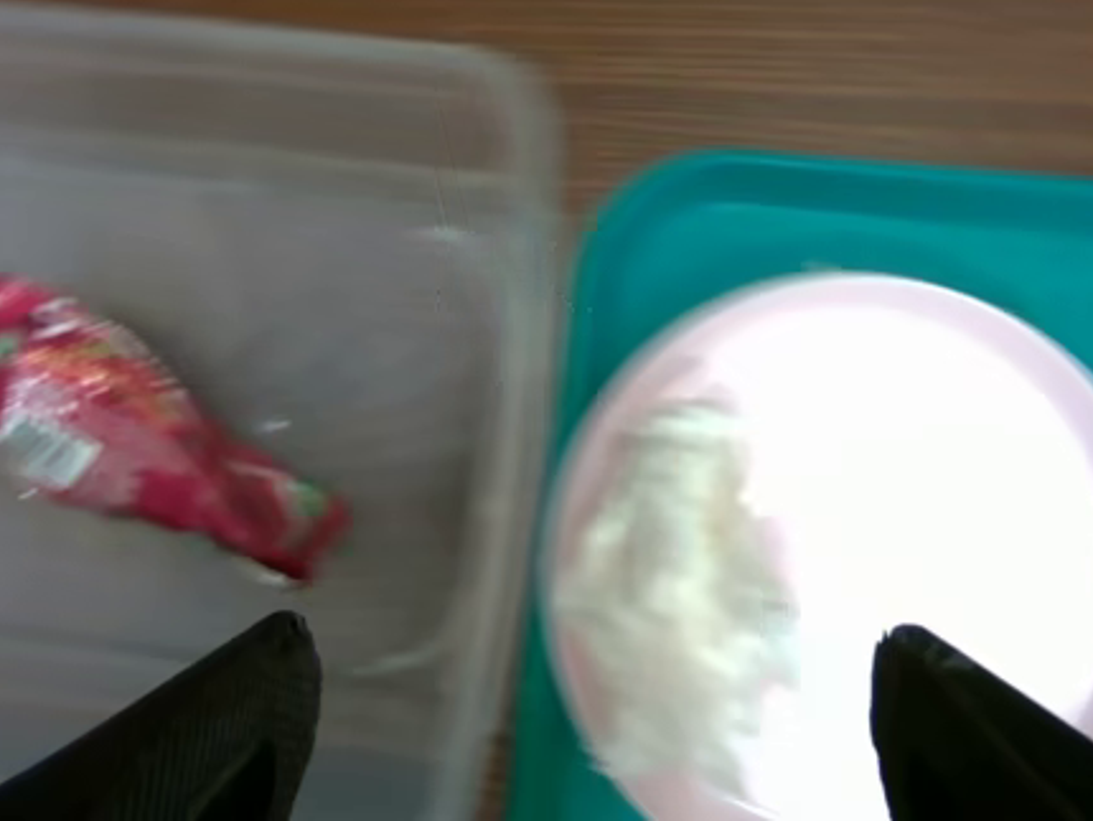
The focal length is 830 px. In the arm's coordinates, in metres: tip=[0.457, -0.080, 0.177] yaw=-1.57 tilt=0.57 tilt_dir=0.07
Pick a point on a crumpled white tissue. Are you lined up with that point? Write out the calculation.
Crumpled white tissue: at (659, 540)
Spot straight below the gripper: (619, 535)
Offset right in the picture ≈ 0.012 m
Offset up in the picture ≈ -0.002 m
Picture right, in the arm's axes = (cos(yaw), sin(yaw)) = (cos(-1.57), sin(-1.57)) = (0.001, -1.000)
Picture up, in the arm's axes = (-sin(yaw), cos(yaw)) = (1.000, 0.001)
Move = offset right × picture right + offset up × picture up = 0.012 × (0.001, -1.000) + (-0.002) × (1.000, 0.001) = (-0.002, -0.012) m
Goal = tip + move = (0.457, -0.080) + (-0.002, -0.012) = (0.455, -0.092) m
Length of the move = √((-0.002)² + (-0.012)²) = 0.012 m
Lined up (within 0.02 m)? 0.012 < 0.02, so yes
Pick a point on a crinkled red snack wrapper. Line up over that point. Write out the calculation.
Crinkled red snack wrapper: at (141, 435)
Spot straight below the gripper: (619, 535)
Offset right in the picture ≈ -0.145 m
Offset up in the picture ≈ 0.029 m
Picture right, in the arm's axes = (cos(yaw), sin(yaw)) = (cos(-1.57), sin(-1.57)) = (0.001, -1.000)
Picture up, in the arm's axes = (-sin(yaw), cos(yaw)) = (1.000, 0.001)
Move = offset right × picture right + offset up × picture up = -0.145 × (0.001, -1.000) + 0.029 × (1.000, 0.001) = (0.029, 0.145) m
Goal = tip + move = (0.457, -0.080) + (0.029, 0.145) = (0.486, 0.065) m
Length of the move = √(0.029² + 0.145²) = 0.148 m
Already lined up (within 0.02 m)? 0.148 ≥ 0.02, so no
